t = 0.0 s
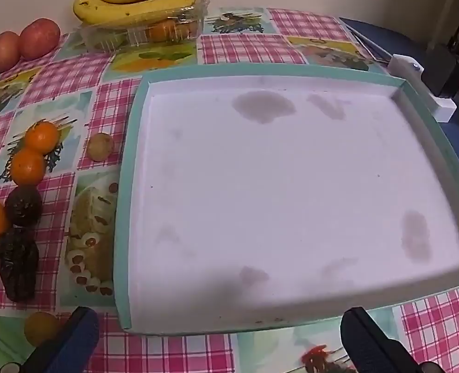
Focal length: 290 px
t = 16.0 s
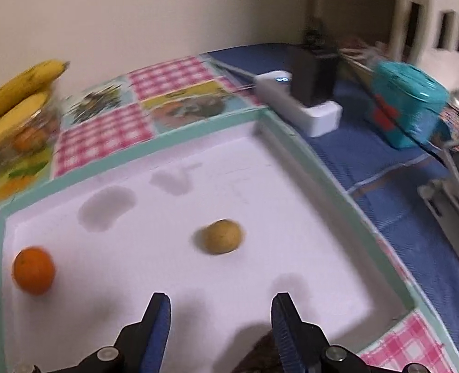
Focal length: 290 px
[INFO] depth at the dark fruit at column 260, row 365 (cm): 13.5
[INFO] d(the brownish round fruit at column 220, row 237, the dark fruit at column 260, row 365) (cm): 9.2
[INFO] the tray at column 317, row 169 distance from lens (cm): 23.1
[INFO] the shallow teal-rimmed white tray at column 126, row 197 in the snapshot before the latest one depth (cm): 18.9
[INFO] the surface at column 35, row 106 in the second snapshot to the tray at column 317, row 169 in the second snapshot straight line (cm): 36.2
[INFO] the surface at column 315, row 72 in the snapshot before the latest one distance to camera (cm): 27.6
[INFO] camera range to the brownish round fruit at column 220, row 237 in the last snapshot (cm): 19.6
